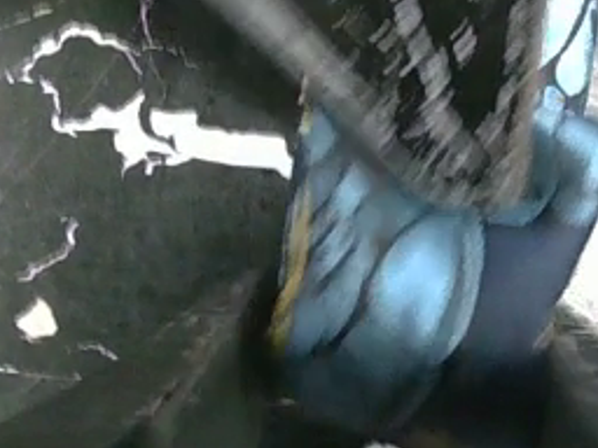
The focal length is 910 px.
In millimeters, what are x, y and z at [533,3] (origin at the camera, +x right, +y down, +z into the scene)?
(25, -24, 95)

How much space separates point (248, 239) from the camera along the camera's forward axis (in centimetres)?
15.8

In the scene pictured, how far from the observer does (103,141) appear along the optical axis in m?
0.162

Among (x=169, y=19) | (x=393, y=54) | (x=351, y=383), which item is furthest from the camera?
(x=169, y=19)

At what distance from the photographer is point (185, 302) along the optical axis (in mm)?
159

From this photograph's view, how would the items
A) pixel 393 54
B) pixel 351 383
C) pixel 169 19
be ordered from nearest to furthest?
pixel 393 54 < pixel 351 383 < pixel 169 19

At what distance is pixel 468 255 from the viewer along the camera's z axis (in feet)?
0.365

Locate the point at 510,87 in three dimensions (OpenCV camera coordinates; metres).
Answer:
(0.024, -0.016, 0.101)

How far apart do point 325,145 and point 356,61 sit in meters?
0.020

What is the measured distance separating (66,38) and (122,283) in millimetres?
44

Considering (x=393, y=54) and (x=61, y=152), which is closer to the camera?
(x=393, y=54)

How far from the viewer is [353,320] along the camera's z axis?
115mm

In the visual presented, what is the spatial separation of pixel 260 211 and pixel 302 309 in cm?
3.9

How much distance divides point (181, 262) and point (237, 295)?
0.026 meters

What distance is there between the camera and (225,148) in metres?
0.159

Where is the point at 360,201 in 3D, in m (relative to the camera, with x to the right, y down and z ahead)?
(0.008, -0.003, 0.116)

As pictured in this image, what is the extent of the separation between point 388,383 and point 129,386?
36mm

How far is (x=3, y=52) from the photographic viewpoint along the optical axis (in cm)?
16.4

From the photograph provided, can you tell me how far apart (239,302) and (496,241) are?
0.040 m

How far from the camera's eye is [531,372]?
0.119 metres

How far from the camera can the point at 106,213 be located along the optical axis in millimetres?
161

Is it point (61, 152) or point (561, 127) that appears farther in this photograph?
point (61, 152)
